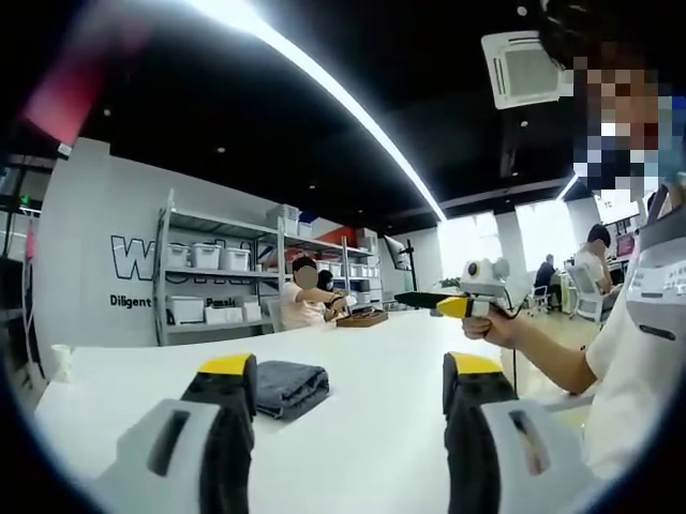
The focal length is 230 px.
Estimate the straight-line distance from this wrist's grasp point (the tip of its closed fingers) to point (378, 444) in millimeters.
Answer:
245

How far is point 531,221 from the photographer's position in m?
4.822

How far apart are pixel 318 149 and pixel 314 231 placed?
2091 millimetres

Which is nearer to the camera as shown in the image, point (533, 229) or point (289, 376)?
point (289, 376)

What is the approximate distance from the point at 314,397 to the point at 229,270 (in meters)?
2.166

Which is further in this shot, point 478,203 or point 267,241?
point 478,203

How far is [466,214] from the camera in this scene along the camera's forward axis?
5.931 m

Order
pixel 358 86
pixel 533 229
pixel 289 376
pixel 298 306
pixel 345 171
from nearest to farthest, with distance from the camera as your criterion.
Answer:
pixel 289 376 < pixel 298 306 < pixel 358 86 < pixel 345 171 < pixel 533 229

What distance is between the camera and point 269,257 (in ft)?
10.894

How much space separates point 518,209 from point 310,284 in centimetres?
648.2

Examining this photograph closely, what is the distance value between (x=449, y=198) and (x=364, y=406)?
5998mm

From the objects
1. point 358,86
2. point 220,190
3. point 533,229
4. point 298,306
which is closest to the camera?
point 298,306

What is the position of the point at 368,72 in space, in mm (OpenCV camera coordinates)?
(228, -1982, 1820)

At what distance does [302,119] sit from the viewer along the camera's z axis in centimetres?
238.7

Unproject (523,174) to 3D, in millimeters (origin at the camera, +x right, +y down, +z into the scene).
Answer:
(4278, -2009, 3955)

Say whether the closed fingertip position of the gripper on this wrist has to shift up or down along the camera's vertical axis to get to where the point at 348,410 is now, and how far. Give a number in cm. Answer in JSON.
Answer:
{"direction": "down", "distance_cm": 23.7}

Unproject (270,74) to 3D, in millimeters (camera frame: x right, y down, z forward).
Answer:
(-757, -1813, 1602)

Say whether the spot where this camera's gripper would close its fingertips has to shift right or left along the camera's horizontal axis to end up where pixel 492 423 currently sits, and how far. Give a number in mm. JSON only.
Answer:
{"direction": "right", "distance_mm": 48}

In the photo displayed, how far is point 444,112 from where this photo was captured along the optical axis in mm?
2423

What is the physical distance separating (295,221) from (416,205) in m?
3.507

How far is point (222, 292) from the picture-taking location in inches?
106.09

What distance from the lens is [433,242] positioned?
6.281 m

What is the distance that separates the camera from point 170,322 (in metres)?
1.730

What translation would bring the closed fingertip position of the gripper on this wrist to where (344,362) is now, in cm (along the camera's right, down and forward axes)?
(-0.5, 29.0, 55.0)

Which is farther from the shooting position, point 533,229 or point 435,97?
point 533,229

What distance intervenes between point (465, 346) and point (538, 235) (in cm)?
646.2

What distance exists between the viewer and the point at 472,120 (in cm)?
248.9
